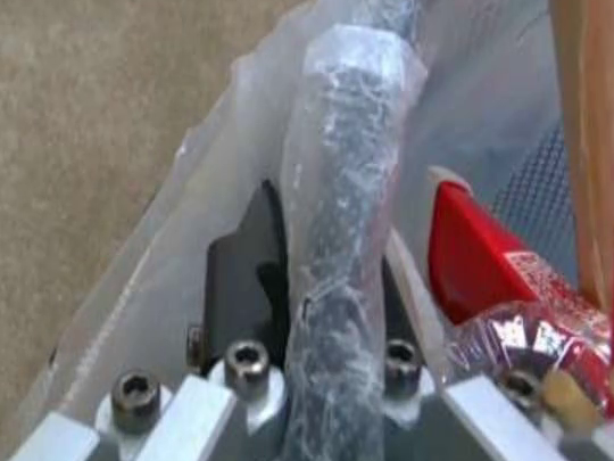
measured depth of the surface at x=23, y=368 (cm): 43
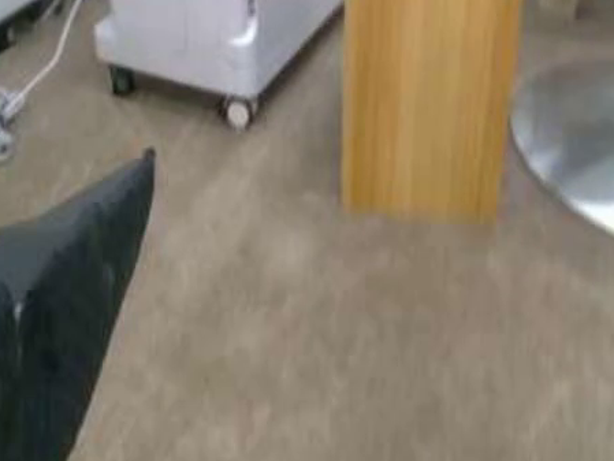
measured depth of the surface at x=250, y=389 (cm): 79
